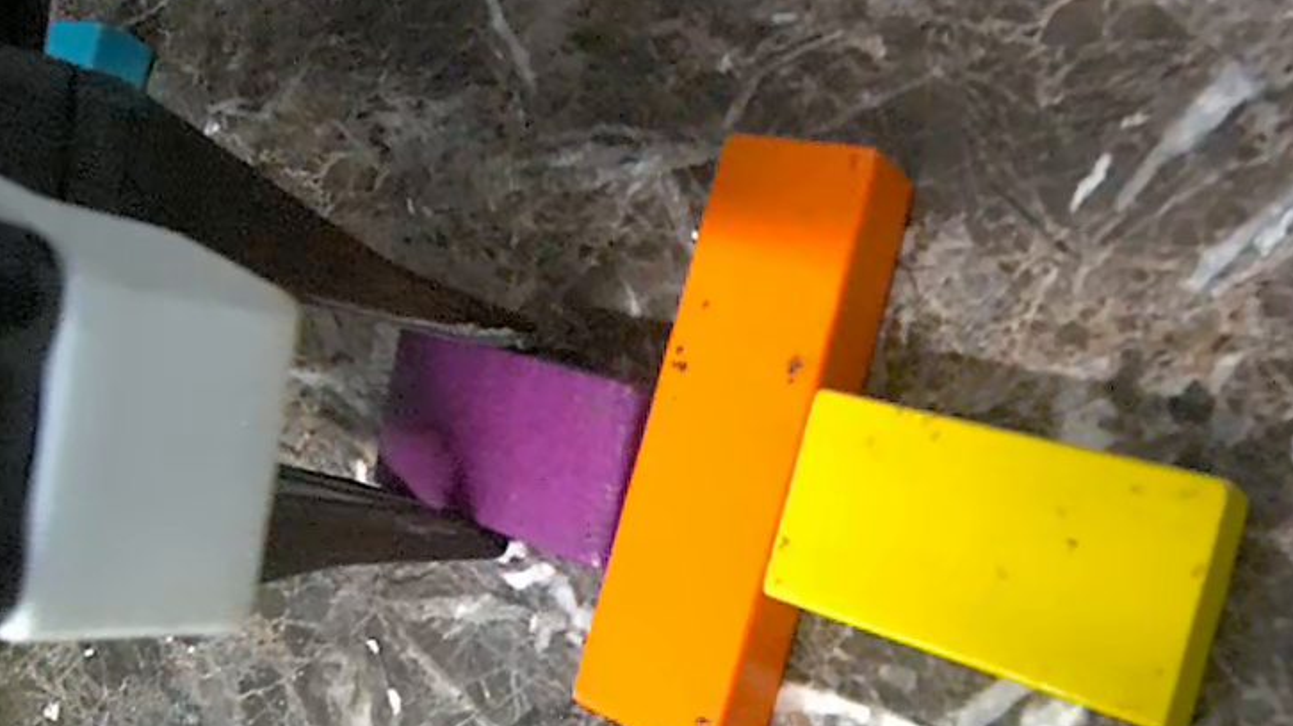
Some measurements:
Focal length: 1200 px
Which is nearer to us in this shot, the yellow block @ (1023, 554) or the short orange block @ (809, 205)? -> The yellow block
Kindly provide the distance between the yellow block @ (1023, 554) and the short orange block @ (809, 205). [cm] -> 6.1 cm
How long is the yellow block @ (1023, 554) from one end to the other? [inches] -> 2.4 in
